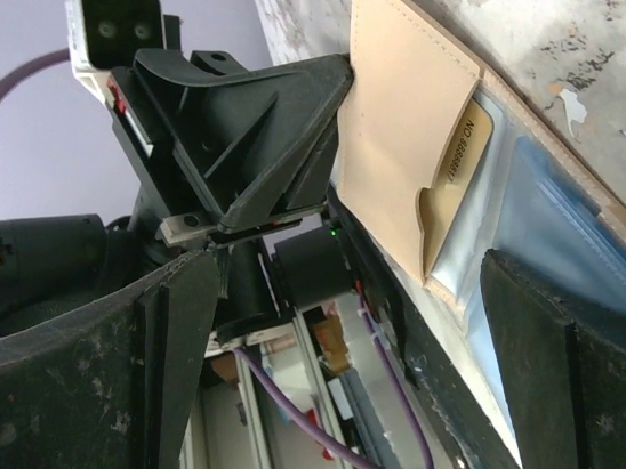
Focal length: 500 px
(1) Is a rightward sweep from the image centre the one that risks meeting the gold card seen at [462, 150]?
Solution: Yes.
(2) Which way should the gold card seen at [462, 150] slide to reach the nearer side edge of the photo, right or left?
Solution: Right.
